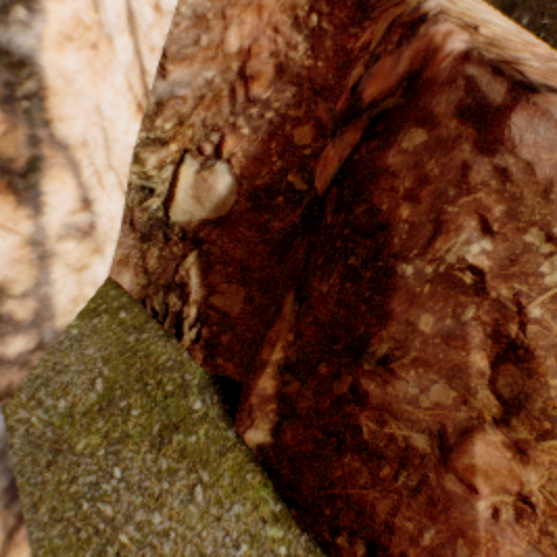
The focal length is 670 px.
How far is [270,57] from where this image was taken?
7.39 meters

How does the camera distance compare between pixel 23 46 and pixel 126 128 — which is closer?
pixel 23 46

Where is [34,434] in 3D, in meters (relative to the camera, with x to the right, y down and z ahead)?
(-1.98, 1.29, 5.76)

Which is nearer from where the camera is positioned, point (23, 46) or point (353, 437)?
point (353, 437)

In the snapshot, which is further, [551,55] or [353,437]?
[551,55]

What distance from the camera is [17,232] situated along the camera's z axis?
6.14 m

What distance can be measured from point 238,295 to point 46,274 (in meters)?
1.81

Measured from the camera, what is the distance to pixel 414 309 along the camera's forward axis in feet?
14.7

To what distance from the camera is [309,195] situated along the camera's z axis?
20.2 ft

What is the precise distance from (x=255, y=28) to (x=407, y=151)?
12.1 feet

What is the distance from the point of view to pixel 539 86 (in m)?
4.57

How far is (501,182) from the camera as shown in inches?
172

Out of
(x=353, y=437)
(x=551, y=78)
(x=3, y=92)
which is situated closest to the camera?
(x=353, y=437)

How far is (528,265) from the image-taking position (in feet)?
13.6

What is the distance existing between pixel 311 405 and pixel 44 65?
403cm

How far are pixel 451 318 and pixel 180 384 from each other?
249cm

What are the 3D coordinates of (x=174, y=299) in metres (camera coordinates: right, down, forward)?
(-0.92, 0.19, 6.26)

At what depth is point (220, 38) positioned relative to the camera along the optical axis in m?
7.86

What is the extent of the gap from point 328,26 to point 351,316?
3948 millimetres

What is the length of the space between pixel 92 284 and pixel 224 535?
302cm

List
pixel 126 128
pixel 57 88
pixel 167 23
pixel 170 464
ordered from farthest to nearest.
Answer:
pixel 167 23
pixel 126 128
pixel 57 88
pixel 170 464

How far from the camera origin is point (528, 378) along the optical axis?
3.94 meters

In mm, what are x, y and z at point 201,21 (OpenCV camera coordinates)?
(-883, -3073, 8055)
